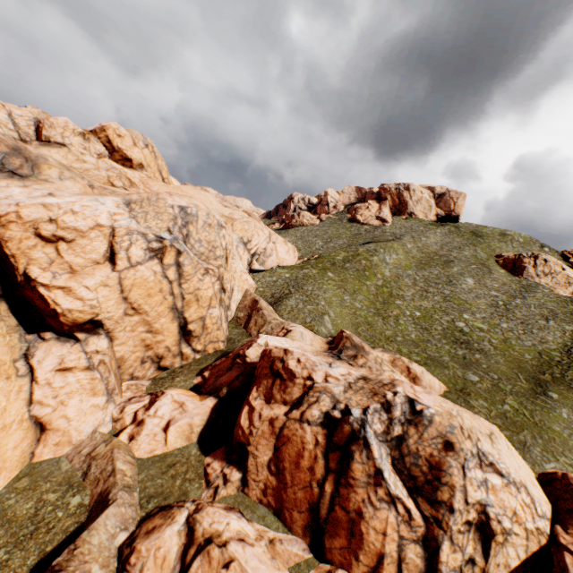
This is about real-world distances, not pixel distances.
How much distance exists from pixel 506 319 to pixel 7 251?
2223 inches

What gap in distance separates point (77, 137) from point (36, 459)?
37841mm

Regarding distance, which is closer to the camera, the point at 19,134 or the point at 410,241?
the point at 19,134

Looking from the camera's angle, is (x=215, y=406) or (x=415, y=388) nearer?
(x=415, y=388)

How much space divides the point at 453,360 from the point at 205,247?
30194mm

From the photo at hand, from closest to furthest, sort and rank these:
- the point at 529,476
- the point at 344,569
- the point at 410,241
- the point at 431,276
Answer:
1. the point at 344,569
2. the point at 529,476
3. the point at 431,276
4. the point at 410,241

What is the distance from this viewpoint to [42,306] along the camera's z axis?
731 inches

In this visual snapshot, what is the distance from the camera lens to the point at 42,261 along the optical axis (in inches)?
734

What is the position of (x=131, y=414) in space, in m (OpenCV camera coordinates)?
(-10.67, 8.76, 19.67)

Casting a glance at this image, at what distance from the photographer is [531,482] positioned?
49.2 ft

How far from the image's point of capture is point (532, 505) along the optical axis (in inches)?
548

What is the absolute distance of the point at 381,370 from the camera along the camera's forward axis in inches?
995

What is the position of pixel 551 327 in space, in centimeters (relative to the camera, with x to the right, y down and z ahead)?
(3747, 575, 4044)

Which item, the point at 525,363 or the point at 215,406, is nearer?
the point at 215,406

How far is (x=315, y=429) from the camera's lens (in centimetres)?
1598

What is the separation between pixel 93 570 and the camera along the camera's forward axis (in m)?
11.4

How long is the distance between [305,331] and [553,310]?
140 feet

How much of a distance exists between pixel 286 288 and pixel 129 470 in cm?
2878

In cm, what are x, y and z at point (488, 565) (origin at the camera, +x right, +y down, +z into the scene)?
(894, 1234, 1268)

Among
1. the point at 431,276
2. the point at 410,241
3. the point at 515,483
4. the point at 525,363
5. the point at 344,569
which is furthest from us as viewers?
the point at 410,241

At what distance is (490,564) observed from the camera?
12.7 m

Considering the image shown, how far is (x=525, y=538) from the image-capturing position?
1310 cm

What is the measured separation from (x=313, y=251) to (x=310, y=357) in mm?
52760
